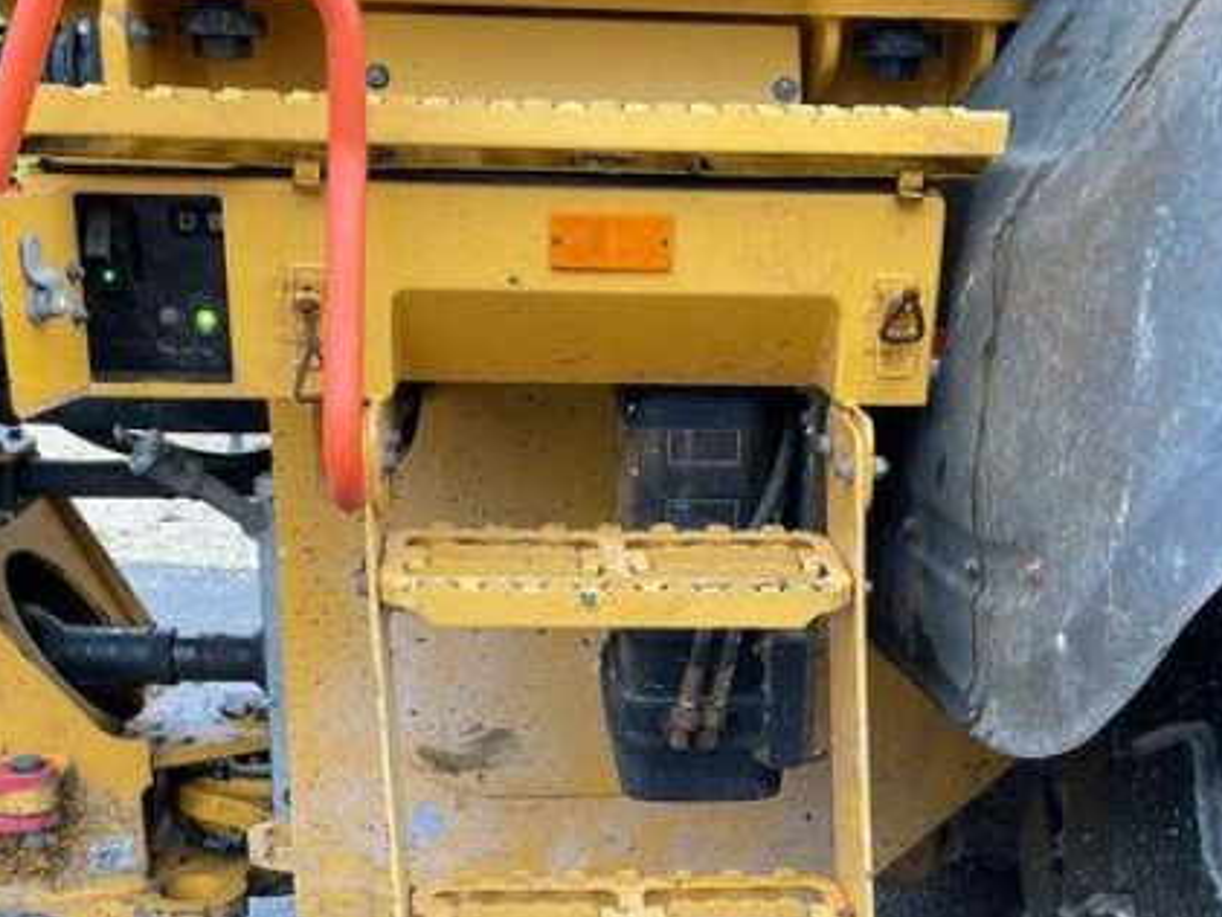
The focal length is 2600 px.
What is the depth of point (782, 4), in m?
2.332
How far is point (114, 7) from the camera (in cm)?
220.4
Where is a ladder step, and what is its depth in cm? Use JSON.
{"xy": [616, 578], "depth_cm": 213.7}
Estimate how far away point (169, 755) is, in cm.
289.3
